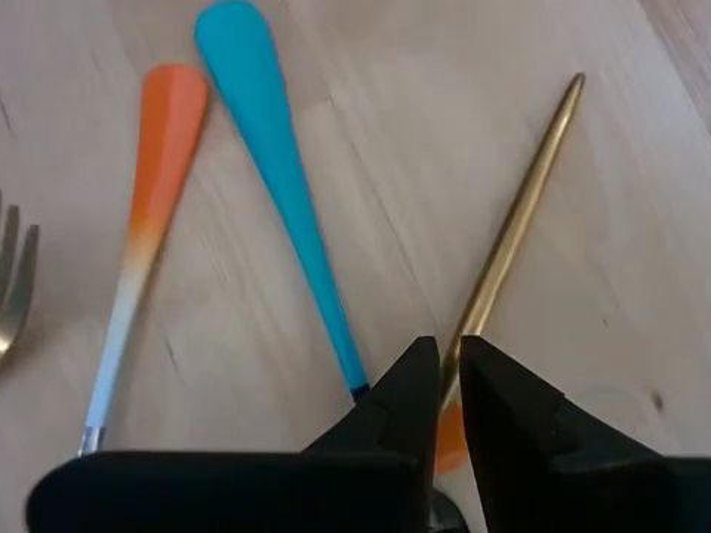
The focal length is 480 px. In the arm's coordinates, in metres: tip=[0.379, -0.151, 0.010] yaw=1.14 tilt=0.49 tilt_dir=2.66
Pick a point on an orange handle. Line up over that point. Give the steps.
Orange handle: pixel (449, 441)
Where the gripper would land: (438, 353)
Gap right in the picture ~ 0.003 m
Gap up in the picture ~ -0.023 m
Picture right, in the arm's axes = (cos(yaw), sin(yaw)) = (cos(1.14), sin(1.14)) = (0.418, 0.909)
Picture up, in the arm's axes = (-sin(yaw), cos(yaw)) = (-0.909, 0.418)
Move = gap right * picture right + gap up * picture up = 0.003 * (0.418, 0.909) + (-0.023) * (-0.909, 0.418) = (0.022, -0.007) m
New position = tip + move = (0.379, -0.151) + (0.022, -0.007) = (0.401, -0.158) m
Distance to move = sqrt(0.022**2 + (-0.007)**2) = 0.023 m
Lined up to begin with (within 0.02 m)? 0.023 >= 0.02, so no
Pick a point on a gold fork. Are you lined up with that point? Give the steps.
Gold fork: pixel (514, 222)
Where the gripper would land: (438, 353)
Gap right in the picture ~ 0.021 m
Gap up in the picture ~ 0.034 m
Picture right, in the arm's axes = (cos(yaw), sin(yaw)) = (cos(1.14), sin(1.14)) = (0.418, 0.909)
Picture up, in the arm's axes = (-sin(yaw), cos(yaw)) = (-0.909, 0.418)
Move = gap right * picture right + gap up * picture up = 0.021 * (0.418, 0.909) + 0.034 * (-0.909, 0.418) = (-0.022, 0.033) m
New position = tip + move = (0.379, -0.151) + (-0.022, 0.033) = (0.357, -0.118) m
Distance to move = sqrt((-0.022)**2 + 0.033**2) = 0.040 m
Lined up (within 0.02 m)? 0.040 >= 0.02, so no
